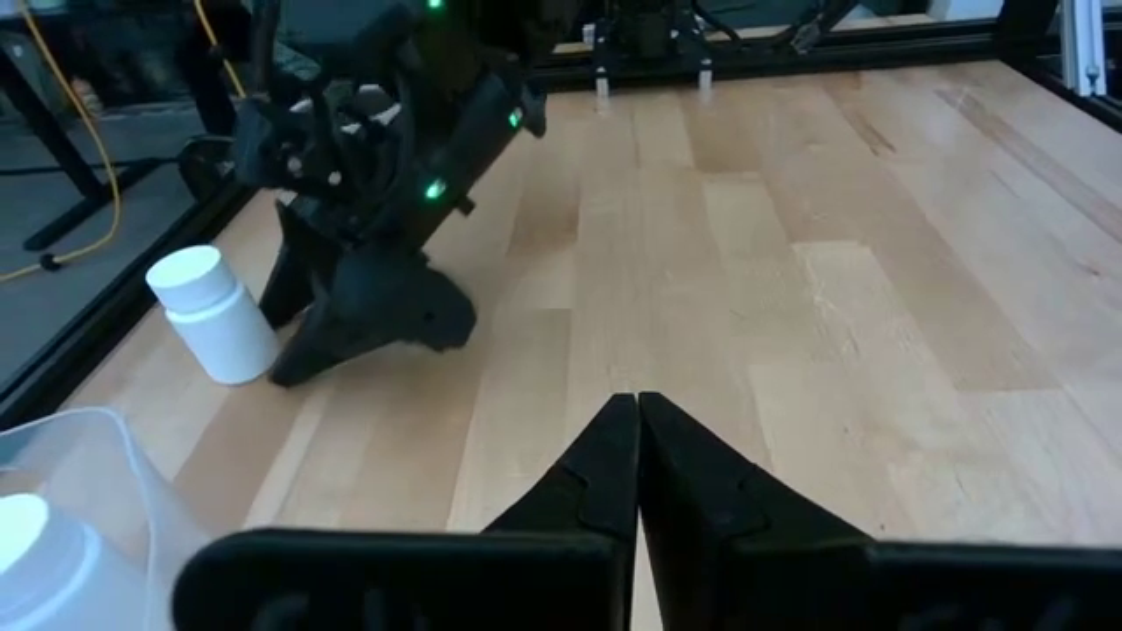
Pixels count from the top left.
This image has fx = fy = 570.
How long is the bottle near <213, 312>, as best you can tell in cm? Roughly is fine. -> Approximately 8 cm.
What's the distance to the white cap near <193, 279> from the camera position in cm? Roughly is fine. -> It's 28 cm away.
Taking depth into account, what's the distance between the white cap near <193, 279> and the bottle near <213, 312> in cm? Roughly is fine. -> approx 2 cm
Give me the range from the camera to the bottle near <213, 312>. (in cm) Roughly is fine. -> That's 29 cm.
